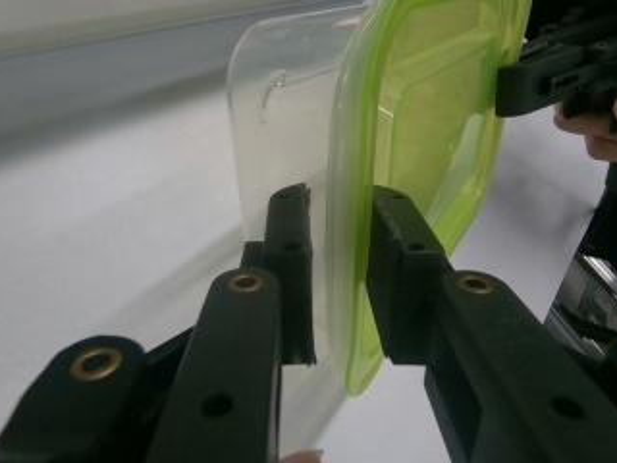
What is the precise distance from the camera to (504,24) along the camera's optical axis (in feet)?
0.569

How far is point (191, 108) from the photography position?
0.703 ft

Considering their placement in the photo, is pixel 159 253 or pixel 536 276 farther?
pixel 536 276

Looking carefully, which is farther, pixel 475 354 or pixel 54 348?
pixel 54 348

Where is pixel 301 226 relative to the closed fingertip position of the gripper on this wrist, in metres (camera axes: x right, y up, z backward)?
(-0.006, -0.004, 0.015)

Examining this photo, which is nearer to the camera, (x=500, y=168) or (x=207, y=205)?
(x=207, y=205)

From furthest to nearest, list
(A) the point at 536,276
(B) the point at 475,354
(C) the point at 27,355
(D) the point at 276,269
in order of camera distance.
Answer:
(A) the point at 536,276 > (C) the point at 27,355 > (D) the point at 276,269 > (B) the point at 475,354

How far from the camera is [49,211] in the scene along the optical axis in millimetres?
159

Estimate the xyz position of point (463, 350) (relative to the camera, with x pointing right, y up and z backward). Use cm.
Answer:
(2.4, -1.8, -6.5)

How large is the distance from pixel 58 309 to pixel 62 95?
0.321 ft

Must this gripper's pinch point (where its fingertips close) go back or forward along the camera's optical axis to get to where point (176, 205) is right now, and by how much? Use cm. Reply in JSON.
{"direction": "forward", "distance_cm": 7.7}

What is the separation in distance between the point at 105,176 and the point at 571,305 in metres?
1.765

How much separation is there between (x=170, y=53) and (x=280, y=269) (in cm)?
19.0

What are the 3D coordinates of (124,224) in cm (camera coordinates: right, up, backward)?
(-7.5, 0.3, -17.0)

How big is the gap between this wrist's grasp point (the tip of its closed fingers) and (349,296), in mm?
22

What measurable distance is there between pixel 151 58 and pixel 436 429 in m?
0.231

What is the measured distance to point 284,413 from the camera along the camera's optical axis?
0.164 m

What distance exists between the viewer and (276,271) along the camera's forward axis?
0.268 feet

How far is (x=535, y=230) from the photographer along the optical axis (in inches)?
12.13

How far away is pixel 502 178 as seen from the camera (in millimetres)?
323

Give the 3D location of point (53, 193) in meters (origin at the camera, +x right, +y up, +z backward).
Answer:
(-0.100, 0.015, -0.163)

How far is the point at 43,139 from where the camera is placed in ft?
0.560

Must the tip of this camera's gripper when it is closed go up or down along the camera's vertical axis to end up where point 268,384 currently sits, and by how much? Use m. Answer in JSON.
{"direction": "down", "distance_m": 0.024}

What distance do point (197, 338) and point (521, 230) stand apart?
0.965ft

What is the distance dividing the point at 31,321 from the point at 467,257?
0.226 metres

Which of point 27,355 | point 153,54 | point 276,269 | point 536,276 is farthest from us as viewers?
point 536,276

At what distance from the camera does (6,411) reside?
0.414 feet
